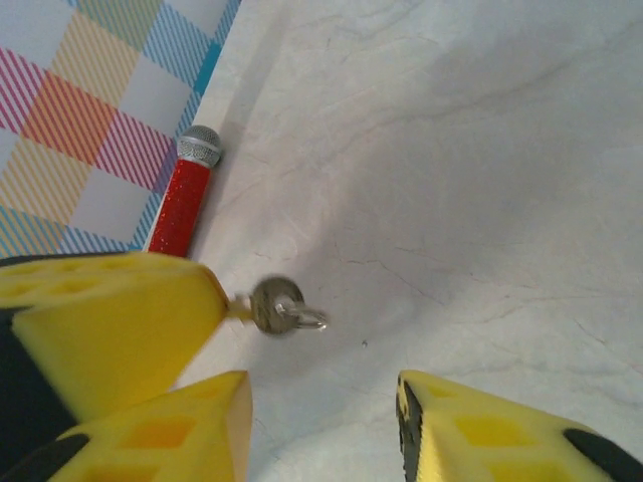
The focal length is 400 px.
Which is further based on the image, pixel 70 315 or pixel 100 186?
pixel 100 186

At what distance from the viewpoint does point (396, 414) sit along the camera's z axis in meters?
0.242

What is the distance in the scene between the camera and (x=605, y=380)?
0.188 metres

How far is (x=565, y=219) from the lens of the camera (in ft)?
0.722

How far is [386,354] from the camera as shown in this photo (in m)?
0.264

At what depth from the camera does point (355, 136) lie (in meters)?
0.343

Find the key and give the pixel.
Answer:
(273, 304)

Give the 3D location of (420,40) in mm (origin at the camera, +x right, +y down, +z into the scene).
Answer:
(87, -169, 329)

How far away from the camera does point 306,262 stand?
0.334 metres

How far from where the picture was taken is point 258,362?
0.336 m

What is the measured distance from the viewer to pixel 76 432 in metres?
0.065

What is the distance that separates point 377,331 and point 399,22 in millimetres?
272

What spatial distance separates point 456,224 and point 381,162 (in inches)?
3.43

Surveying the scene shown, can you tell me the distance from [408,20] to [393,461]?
13.67 inches

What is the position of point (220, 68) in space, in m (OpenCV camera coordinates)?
(-0.134, -0.241, 0.546)

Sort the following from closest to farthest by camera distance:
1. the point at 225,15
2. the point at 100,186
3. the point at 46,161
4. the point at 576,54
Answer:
the point at 576,54
the point at 46,161
the point at 100,186
the point at 225,15

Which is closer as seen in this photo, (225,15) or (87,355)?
(87,355)

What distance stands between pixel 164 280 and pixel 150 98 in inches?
22.56
